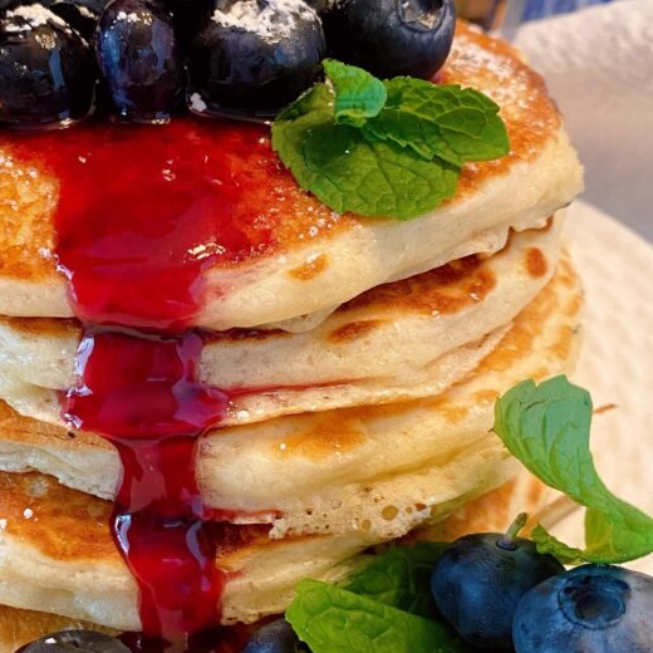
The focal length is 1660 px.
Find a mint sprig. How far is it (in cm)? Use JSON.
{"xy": [384, 141], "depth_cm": 19.8}
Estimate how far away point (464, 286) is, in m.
0.21
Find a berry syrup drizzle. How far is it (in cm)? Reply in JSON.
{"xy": [134, 356], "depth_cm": 18.9}
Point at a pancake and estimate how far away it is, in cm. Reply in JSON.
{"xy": [11, 207], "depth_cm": 19.6}
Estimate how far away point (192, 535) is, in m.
0.20
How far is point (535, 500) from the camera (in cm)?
22.5
